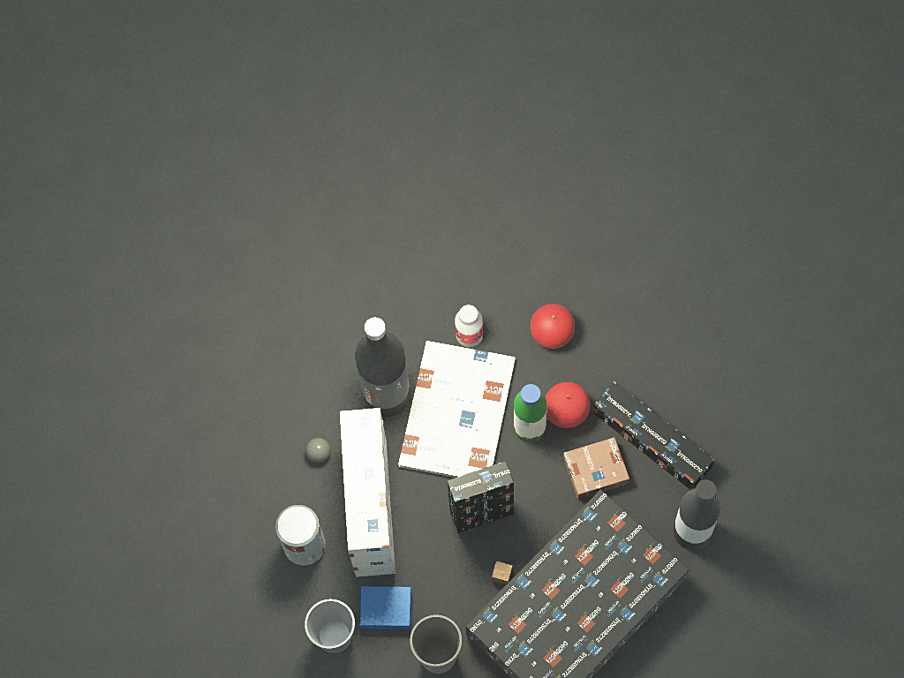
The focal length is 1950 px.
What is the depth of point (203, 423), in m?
3.144
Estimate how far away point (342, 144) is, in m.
3.317
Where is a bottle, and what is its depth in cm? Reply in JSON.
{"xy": [696, 516], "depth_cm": 290.1}
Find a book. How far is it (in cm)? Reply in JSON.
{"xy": [456, 410], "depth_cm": 312.6}
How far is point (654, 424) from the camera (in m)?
3.079
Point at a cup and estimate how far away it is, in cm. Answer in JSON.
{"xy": [436, 643], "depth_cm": 300.1}
